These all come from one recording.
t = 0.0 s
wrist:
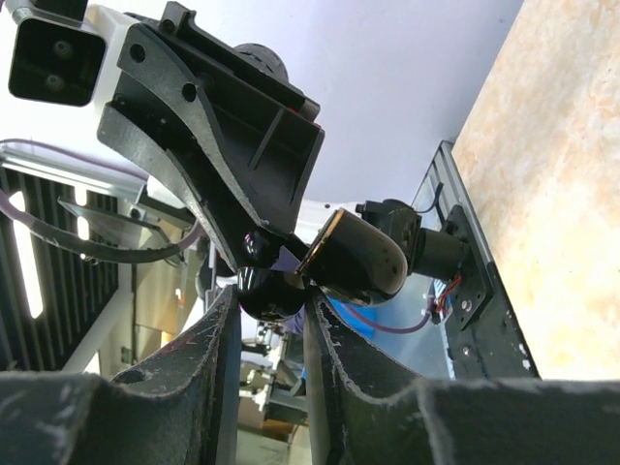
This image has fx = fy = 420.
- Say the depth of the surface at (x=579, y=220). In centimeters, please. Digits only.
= 37.4
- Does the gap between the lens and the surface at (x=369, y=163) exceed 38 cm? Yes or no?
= Yes
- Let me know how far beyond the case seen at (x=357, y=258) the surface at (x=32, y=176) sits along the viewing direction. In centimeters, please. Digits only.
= 275.9
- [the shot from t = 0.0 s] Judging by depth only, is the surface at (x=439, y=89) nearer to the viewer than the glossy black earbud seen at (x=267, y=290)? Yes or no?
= No
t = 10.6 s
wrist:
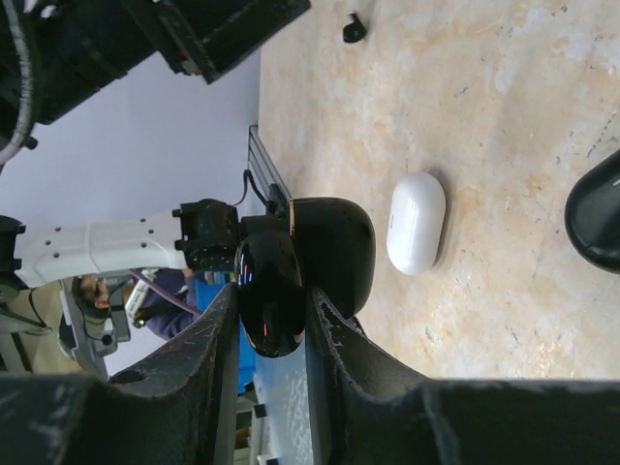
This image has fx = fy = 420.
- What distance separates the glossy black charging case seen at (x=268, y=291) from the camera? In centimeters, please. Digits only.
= 12.2
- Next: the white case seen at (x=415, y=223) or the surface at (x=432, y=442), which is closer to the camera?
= surface at (x=432, y=442)
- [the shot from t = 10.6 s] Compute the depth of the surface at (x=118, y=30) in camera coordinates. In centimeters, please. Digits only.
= 26.3
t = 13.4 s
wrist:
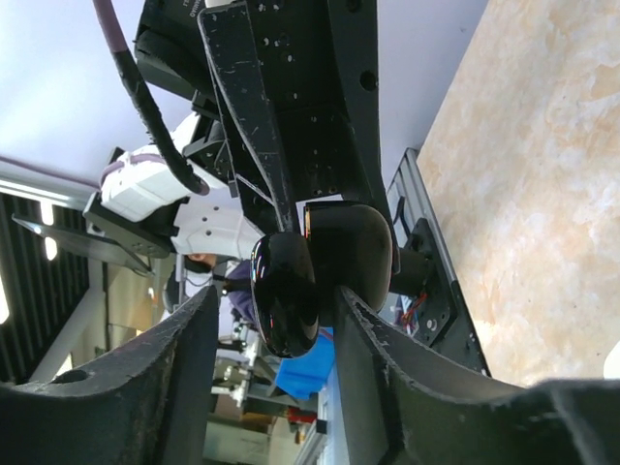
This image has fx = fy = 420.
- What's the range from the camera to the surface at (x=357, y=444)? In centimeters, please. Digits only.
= 10.5
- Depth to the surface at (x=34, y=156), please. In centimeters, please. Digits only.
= 84.0
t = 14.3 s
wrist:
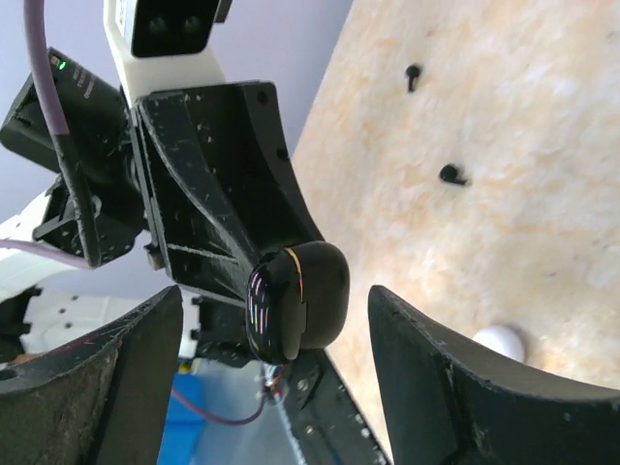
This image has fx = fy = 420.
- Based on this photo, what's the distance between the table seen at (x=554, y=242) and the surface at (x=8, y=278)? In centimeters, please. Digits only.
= 45.3
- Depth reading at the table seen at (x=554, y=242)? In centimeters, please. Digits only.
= 31.4
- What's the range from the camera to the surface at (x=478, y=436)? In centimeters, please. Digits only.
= 6.8
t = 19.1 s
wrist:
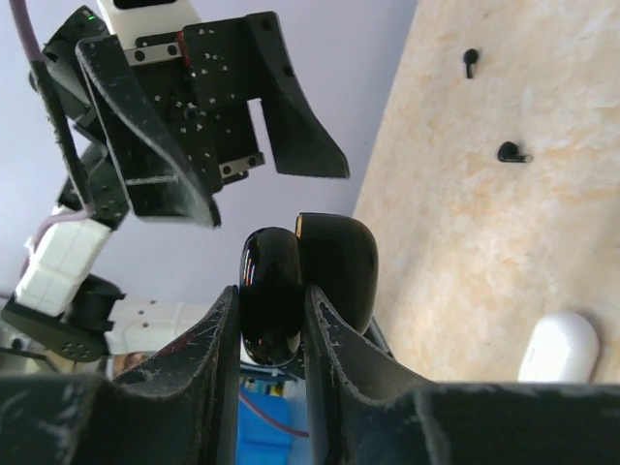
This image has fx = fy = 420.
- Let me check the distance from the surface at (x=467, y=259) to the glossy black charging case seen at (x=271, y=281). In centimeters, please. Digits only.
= 31.9
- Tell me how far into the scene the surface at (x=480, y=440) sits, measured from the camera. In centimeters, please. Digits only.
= 3.2
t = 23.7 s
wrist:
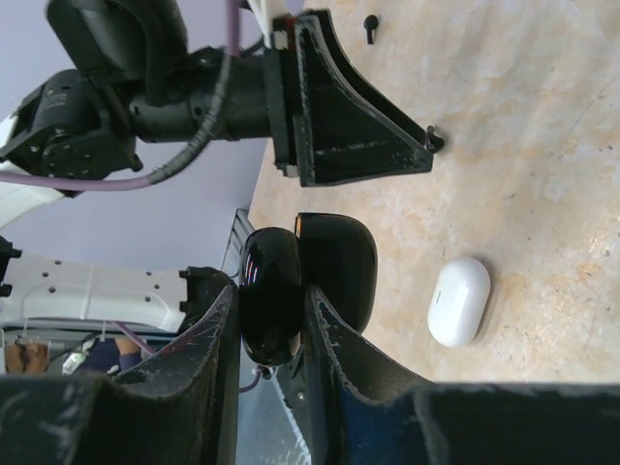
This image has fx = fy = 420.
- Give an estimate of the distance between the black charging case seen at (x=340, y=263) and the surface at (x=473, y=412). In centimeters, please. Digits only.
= 11.5
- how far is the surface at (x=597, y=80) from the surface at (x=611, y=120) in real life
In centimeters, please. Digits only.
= 2.8
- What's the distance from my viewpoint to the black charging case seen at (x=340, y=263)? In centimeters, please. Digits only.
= 14.9
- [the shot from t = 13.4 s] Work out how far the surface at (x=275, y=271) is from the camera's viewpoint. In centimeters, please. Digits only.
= 13.2
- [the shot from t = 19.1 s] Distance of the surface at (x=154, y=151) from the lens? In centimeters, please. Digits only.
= 21.8
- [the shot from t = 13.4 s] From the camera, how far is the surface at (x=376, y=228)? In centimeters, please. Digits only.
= 14.2
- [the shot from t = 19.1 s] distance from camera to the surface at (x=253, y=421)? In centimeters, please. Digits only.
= 84.1
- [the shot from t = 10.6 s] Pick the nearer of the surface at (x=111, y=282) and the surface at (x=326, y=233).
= surface at (x=326, y=233)
